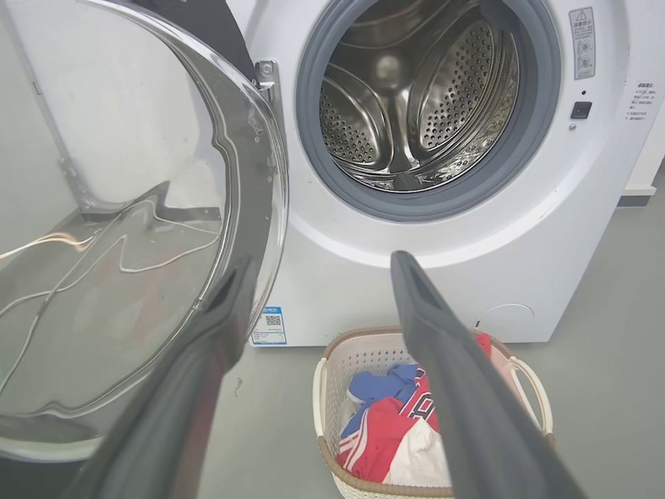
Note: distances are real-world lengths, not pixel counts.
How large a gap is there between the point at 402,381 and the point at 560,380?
345mm

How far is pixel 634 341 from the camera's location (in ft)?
2.33

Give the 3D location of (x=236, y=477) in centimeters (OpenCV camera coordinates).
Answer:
(-15.3, 36.2, 54.4)

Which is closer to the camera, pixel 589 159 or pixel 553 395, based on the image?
pixel 589 159

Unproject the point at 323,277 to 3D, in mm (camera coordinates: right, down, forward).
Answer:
(-17, 49, 592)

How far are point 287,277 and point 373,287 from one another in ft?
0.50

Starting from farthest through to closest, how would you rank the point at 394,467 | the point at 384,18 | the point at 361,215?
the point at 384,18 → the point at 361,215 → the point at 394,467

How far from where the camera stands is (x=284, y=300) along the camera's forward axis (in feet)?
2.05

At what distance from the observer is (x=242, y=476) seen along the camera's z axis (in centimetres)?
54.5

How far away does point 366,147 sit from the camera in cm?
84.7

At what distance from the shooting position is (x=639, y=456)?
530 mm

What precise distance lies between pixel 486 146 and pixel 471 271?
0.676 feet

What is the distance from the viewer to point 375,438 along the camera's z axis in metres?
0.47

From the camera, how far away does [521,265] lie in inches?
22.39

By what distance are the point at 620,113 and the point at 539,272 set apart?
269mm

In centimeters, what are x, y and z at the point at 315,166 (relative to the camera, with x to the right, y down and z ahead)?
(-2.5, -12.0, 49.4)

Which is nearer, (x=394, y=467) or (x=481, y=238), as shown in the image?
(x=394, y=467)

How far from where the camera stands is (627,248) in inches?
38.06

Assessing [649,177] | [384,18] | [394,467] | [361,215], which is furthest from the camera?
[649,177]

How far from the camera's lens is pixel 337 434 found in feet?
1.69

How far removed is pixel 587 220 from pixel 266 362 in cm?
63.5

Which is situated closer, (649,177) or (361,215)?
(361,215)

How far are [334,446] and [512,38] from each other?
605 millimetres
